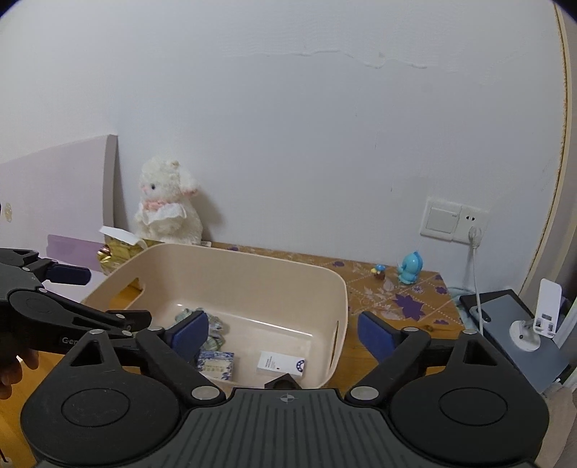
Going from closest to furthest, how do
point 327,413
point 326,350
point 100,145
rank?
1. point 327,413
2. point 326,350
3. point 100,145

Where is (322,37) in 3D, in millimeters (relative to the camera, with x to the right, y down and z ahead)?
(74, -431, 408)

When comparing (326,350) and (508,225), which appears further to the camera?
(508,225)

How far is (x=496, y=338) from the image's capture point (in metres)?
0.417

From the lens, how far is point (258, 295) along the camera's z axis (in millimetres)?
392

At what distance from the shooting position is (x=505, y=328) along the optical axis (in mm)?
437

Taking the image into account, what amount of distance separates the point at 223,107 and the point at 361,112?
0.288m

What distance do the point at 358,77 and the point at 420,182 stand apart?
25.2cm

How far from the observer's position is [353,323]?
426 millimetres

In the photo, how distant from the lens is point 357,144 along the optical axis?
0.502m

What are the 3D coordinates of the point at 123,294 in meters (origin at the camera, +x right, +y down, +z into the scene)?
(-0.314, 0.079, 0.451)

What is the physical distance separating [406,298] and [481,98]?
18.35 inches

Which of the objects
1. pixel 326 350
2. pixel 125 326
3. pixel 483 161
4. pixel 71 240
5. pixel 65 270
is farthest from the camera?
pixel 71 240

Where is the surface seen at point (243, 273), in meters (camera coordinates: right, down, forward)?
(-0.060, 0.029, 0.384)

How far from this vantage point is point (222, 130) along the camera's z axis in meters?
0.535

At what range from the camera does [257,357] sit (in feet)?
1.155

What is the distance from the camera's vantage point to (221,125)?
53.1 cm

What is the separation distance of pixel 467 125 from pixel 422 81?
0.434ft

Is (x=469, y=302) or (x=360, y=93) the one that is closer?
(x=360, y=93)

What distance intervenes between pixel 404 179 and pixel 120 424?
1.914ft

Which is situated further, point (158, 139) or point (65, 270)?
point (158, 139)

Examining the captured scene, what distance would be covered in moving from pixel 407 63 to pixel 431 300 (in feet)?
1.587

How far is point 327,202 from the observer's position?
22.43 inches
